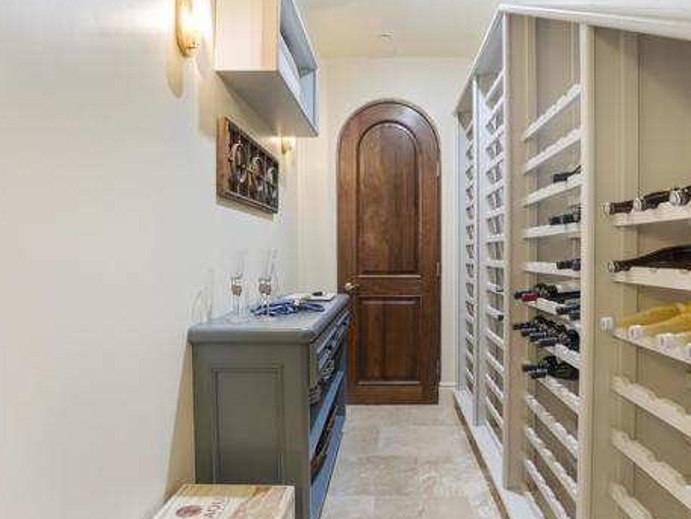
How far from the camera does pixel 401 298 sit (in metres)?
3.55

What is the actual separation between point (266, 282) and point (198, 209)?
1.73 ft

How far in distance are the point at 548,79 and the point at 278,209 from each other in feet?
5.65

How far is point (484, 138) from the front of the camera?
2585mm

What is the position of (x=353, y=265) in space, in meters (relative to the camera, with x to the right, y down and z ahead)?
(0.07, 0.05, 3.58)

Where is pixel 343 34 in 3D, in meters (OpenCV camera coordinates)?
(0.00, -1.66, 3.36)

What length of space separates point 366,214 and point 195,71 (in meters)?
2.09

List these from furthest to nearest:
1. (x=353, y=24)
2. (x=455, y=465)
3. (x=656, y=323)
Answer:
(x=353, y=24) → (x=455, y=465) → (x=656, y=323)

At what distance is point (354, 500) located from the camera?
7.05 ft

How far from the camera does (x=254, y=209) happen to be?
2.39 metres

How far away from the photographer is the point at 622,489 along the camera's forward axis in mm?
1095

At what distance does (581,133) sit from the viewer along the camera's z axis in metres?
1.20

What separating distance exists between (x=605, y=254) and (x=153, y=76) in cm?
138

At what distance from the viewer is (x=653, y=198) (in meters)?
0.95

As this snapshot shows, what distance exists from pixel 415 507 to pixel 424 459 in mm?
512

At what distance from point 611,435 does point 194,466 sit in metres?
1.33

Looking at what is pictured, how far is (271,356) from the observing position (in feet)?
5.07

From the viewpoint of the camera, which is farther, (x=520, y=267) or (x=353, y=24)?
(x=353, y=24)

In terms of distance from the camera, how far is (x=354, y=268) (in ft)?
11.7

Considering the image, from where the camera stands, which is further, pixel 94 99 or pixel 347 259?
pixel 347 259

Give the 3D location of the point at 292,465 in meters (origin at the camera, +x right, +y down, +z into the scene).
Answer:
(-0.17, 0.70, 1.54)

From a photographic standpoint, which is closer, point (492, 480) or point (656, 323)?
point (656, 323)

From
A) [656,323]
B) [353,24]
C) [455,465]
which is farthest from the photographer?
[353,24]
